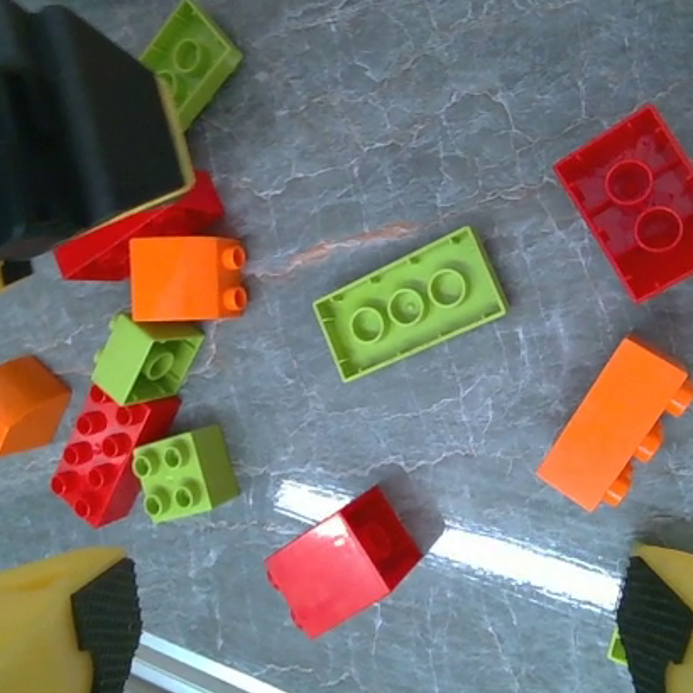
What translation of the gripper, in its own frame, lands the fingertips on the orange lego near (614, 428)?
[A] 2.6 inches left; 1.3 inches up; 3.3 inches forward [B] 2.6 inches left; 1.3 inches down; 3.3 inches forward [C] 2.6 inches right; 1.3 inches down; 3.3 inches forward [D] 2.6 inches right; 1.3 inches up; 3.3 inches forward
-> C
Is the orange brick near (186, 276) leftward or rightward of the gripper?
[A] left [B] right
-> A
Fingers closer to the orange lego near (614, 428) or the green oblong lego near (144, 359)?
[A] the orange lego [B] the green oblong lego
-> A
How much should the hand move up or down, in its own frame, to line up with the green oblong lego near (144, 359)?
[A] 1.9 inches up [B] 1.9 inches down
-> B
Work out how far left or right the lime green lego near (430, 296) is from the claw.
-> 0.7 inches right
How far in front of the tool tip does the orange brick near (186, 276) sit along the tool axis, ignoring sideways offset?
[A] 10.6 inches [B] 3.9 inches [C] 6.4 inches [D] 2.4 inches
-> C
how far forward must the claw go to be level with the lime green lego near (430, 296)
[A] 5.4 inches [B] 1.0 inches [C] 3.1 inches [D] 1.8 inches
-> A
